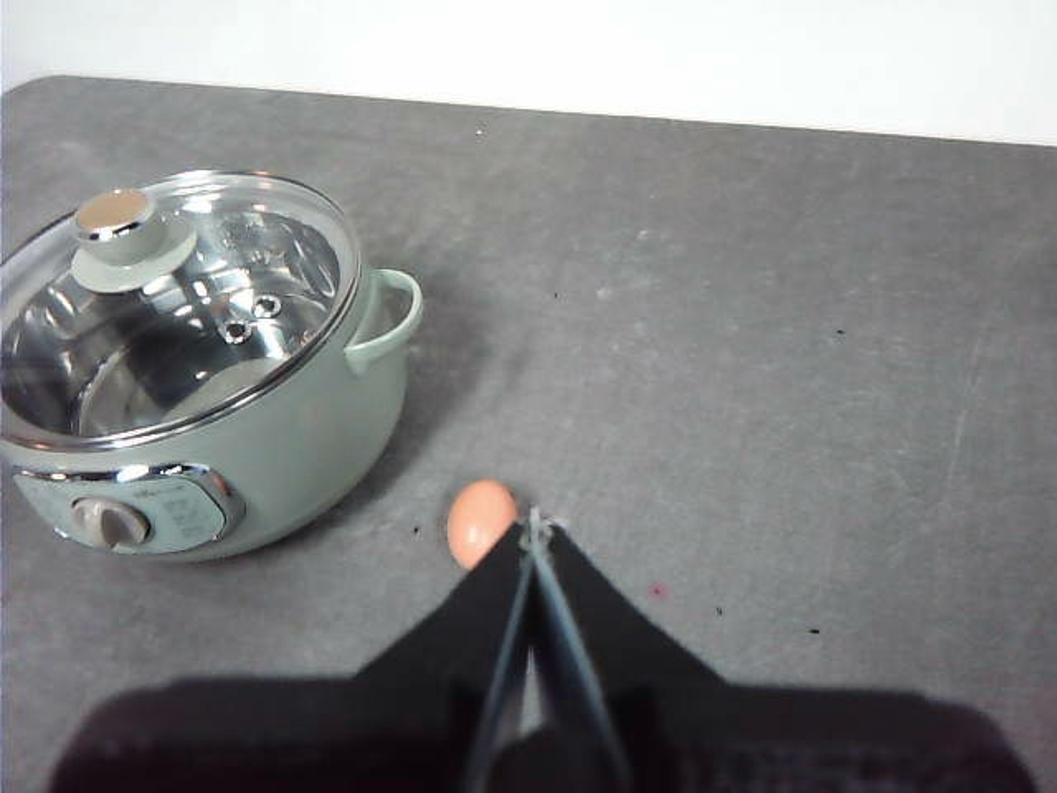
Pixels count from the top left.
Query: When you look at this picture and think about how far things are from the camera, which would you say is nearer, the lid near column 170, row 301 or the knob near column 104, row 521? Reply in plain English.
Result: In the depth comparison of the lid near column 170, row 301 and the knob near column 104, row 521, the closer one is the knob.
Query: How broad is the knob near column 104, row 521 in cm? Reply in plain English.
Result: The knob near column 104, row 521 has a width of 4.1 centimeters.
